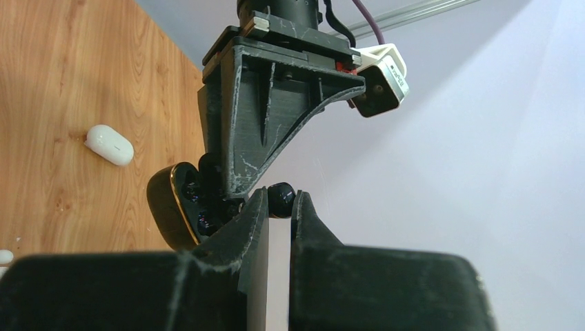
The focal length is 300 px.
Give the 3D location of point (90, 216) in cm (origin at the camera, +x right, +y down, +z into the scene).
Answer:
(-24.3, 6.4, 35.7)

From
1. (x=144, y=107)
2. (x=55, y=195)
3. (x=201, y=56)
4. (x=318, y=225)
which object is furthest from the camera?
(x=201, y=56)

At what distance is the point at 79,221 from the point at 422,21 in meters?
0.86

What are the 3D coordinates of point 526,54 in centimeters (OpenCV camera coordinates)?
(54.3, -25.1, 67.0)

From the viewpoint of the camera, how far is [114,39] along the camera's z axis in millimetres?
474

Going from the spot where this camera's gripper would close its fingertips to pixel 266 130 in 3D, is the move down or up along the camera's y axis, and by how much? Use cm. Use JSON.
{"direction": "up", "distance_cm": 3.8}

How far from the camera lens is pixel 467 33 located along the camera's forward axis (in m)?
0.73

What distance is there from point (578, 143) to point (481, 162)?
17.7 centimetres

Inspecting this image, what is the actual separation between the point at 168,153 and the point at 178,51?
0.27m

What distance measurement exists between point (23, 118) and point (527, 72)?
0.90 metres

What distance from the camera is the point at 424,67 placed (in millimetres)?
733

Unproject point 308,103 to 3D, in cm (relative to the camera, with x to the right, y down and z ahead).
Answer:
(1.3, -4.0, 19.7)

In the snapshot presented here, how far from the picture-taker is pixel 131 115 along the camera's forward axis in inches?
18.55

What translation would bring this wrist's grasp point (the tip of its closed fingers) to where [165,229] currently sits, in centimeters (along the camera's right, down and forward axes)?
(-6.5, 1.9, 1.9)

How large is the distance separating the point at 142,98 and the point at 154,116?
0.04 metres

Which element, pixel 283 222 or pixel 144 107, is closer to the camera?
pixel 144 107

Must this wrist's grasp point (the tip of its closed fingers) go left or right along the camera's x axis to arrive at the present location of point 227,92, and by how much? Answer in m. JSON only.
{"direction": "left", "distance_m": 0.028}

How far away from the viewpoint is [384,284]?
1.25 inches

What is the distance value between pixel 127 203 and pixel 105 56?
0.750 ft

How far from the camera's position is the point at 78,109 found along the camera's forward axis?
0.38 meters

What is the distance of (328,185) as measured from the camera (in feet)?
2.31

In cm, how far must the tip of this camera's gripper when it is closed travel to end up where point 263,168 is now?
3.1

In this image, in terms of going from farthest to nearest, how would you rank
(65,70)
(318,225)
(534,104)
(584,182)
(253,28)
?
(534,104)
(584,182)
(65,70)
(253,28)
(318,225)

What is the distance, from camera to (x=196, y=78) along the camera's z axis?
72.7 centimetres

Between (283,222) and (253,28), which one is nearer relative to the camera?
(253,28)

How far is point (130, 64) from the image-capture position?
1.640 ft
